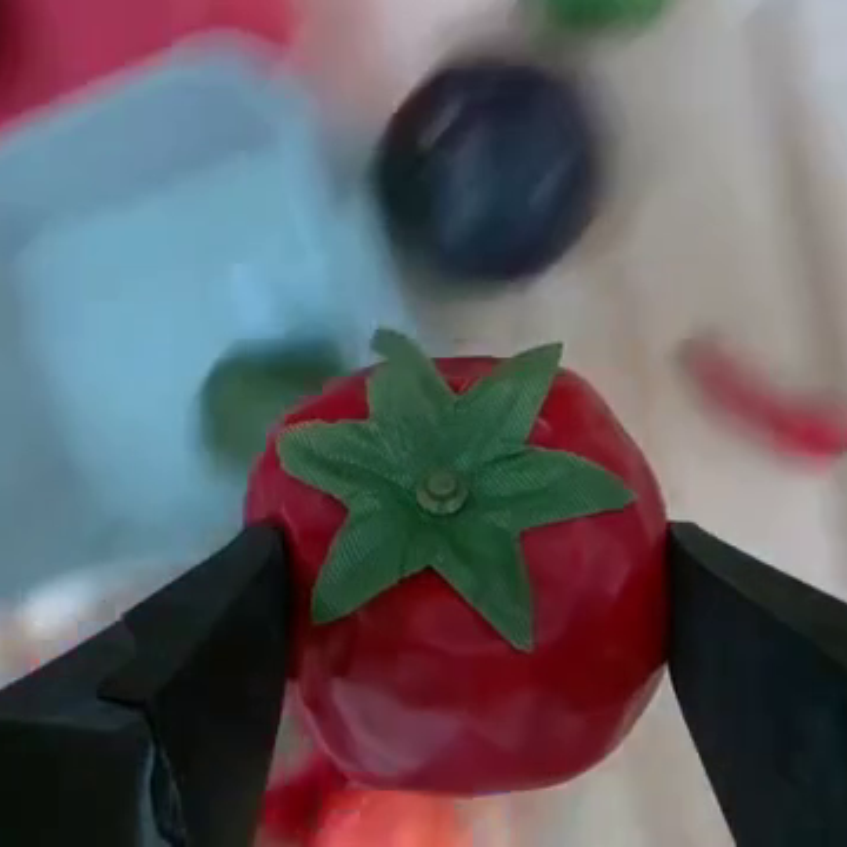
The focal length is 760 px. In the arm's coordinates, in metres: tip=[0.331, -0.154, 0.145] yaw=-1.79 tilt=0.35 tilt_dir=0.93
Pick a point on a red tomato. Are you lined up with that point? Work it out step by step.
Red tomato: at (455, 577)
Going straight down, the gripper lands at: (475, 564)
Gap right in the picture ≈ 0.002 m
Gap up in the picture ≈ 0.006 m
Picture right, in the arm's axes = (cos(yaw), sin(yaw)) = (cos(-1.79), sin(-1.79)) = (-0.217, -0.976)
Picture up, in the arm's axes = (-sin(yaw), cos(yaw)) = (0.976, -0.217)
Move = gap right × picture right + gap up × picture up = 0.002 × (-0.217, -0.976) + 0.006 × (0.976, -0.217) = (0.005, -0.003) m
Target = tip + move = (0.331, -0.154) + (0.005, -0.003) = (0.336, -0.157) m
Distance to move = √(0.005² + (-0.003)²) = 0.006 m
Lined up (within 0.02 m)? 0.006 < 0.02, so yes
